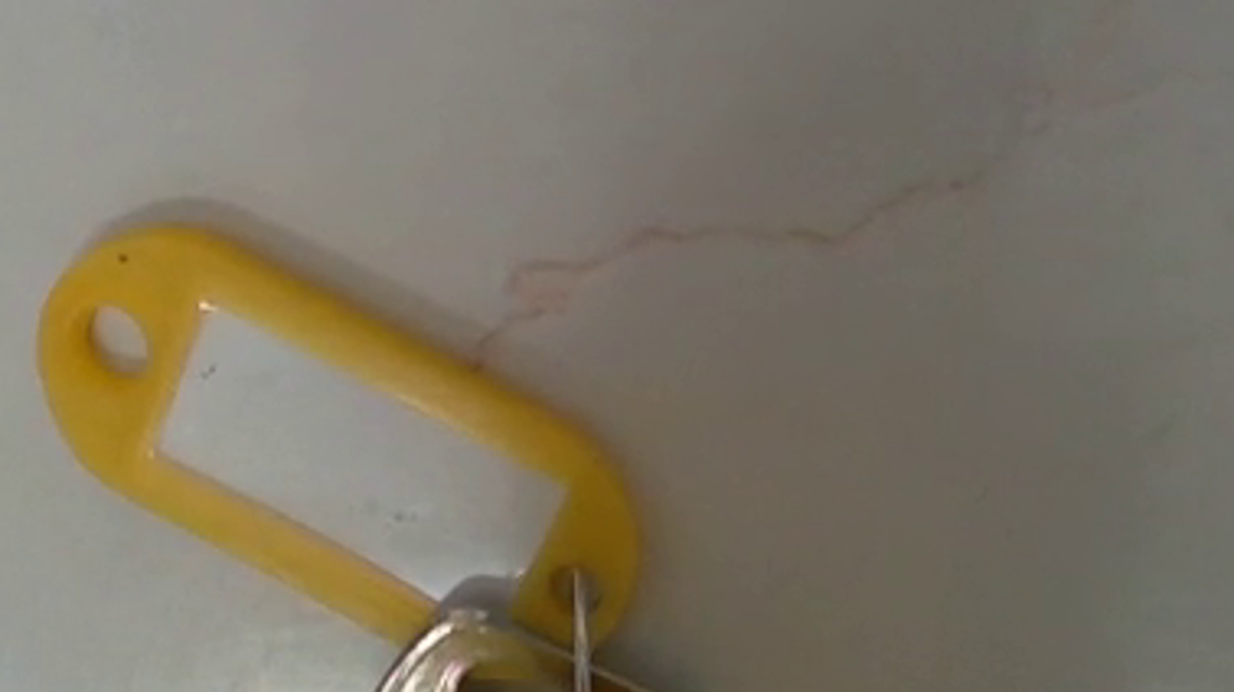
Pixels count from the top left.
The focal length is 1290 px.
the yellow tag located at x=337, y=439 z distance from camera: 9.8 centimeters
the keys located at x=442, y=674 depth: 9.8 centimeters
